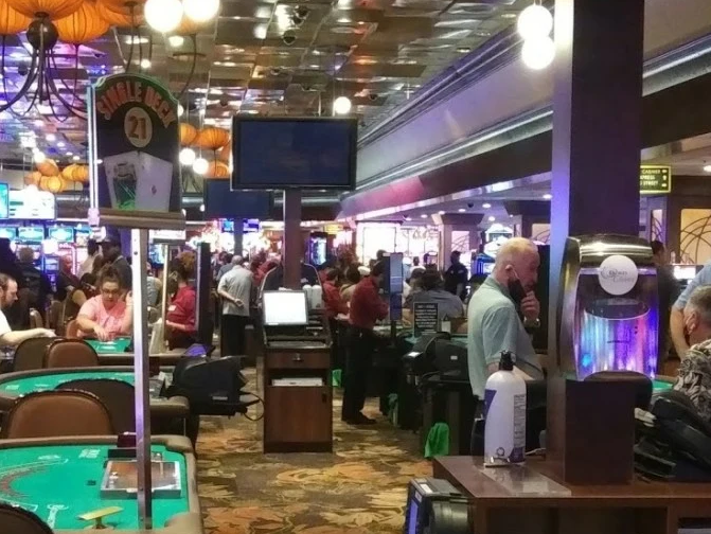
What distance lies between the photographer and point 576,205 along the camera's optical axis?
268 cm

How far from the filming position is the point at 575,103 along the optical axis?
106 inches

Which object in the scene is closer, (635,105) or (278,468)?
(635,105)

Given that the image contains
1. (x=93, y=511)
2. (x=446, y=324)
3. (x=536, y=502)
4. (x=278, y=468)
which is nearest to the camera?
(x=536, y=502)

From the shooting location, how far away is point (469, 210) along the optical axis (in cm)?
2299

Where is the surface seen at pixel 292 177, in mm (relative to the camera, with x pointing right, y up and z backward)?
(-527, 751, -9049)

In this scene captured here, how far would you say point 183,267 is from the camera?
12.1 meters

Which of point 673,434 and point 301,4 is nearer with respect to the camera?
point 673,434

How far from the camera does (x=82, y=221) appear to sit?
2317 centimetres

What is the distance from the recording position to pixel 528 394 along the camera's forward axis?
3521mm

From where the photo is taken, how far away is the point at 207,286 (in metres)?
9.30

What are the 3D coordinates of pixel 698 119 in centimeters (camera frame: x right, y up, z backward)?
(247, 106, -780)

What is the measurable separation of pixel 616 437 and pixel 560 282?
41 centimetres

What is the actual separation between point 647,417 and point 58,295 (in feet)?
41.2

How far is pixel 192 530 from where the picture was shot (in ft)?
8.85

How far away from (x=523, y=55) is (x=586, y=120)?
4677mm

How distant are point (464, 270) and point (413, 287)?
5.97ft

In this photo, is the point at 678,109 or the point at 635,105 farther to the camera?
the point at 678,109

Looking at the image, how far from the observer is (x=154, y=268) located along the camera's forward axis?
1653 centimetres

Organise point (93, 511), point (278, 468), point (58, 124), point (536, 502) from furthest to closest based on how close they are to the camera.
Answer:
point (58, 124) > point (278, 468) > point (93, 511) > point (536, 502)

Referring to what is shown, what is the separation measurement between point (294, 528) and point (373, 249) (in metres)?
19.4

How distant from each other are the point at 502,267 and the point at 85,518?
2.76 m

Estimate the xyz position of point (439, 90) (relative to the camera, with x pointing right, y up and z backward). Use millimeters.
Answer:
(1080, 2274, -13985)
